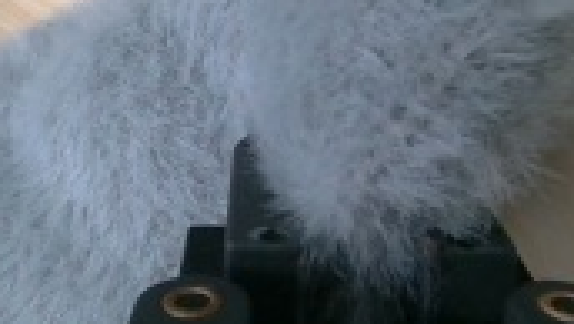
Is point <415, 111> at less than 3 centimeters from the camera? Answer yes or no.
no
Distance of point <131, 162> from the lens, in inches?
4.1 inches
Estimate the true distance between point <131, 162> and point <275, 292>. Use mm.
37 millimeters
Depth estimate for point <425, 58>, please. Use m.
0.080 meters
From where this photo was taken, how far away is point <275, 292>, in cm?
7.6 centimeters
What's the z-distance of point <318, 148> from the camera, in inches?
3.3 inches
